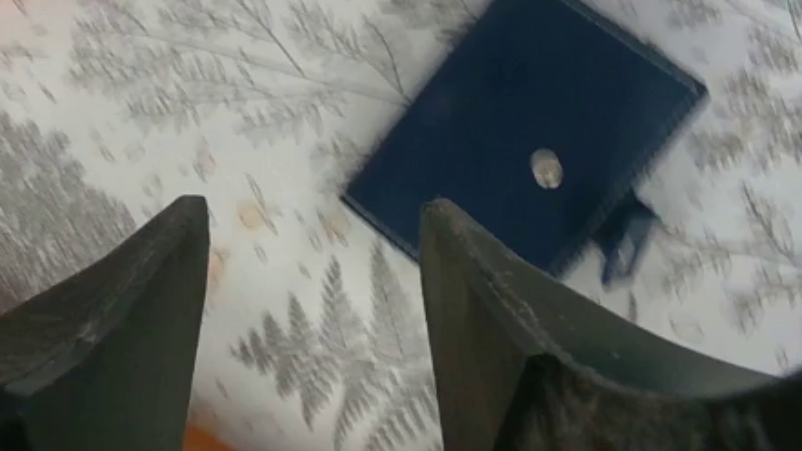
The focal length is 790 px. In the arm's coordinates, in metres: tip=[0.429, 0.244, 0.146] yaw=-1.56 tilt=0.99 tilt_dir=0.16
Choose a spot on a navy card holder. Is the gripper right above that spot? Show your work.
Navy card holder: at (551, 104)
Spot straight below the gripper: (396, 207)
Offset right in the image ≈ 0.051 m
Offset up in the image ≈ 0.034 m
Image right, in the arm's axes = (cos(yaw), sin(yaw)) = (cos(-1.56), sin(-1.56)) = (0.011, -1.000)
Image up, in the arm's axes = (-sin(yaw), cos(yaw)) = (1.000, 0.011)
Move = offset right × image right + offset up × image up = 0.051 × (0.011, -1.000) + 0.034 × (1.000, 0.011) = (0.035, -0.051) m
New position = tip + move = (0.429, 0.244) + (0.035, -0.051) = (0.464, 0.193) m
Distance to move = √(0.035² + (-0.051)²) = 0.062 m
Lined up (within 0.02 m)? 0.062 ≥ 0.02, so no
